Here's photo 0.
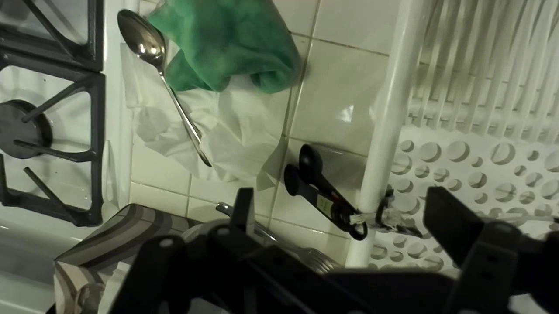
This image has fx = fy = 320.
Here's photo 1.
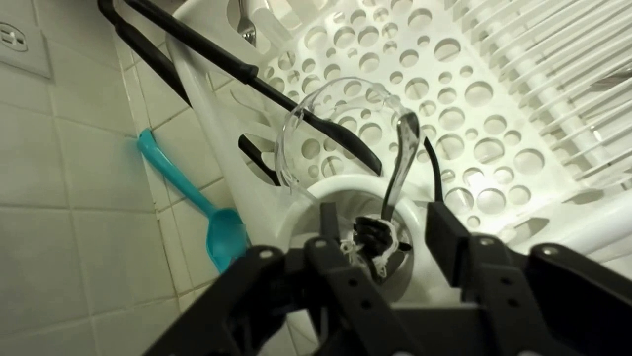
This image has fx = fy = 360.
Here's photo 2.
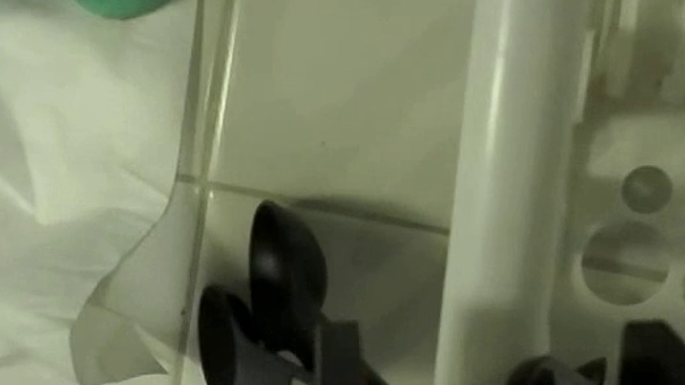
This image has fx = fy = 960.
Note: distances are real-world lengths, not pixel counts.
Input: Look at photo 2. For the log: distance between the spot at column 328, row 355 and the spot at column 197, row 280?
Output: 0.17 m
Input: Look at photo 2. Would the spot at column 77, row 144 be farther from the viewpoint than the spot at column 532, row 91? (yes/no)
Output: yes
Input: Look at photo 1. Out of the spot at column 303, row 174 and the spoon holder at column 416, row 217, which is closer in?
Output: the spoon holder at column 416, row 217
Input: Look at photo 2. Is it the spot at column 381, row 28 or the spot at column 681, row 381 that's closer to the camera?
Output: the spot at column 681, row 381
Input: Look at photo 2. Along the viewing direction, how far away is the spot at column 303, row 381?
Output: 0.25 m
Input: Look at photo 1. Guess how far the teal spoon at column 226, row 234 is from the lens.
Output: 0.42 m
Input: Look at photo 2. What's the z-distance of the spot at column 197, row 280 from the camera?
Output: 0.31 m
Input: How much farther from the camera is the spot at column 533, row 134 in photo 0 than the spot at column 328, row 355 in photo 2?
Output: 0.18 m
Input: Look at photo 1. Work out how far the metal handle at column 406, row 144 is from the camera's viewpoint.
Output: 0.19 m
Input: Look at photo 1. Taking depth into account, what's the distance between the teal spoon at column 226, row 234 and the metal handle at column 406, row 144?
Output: 0.29 m
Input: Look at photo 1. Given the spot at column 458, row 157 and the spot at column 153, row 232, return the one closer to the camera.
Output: the spot at column 458, row 157
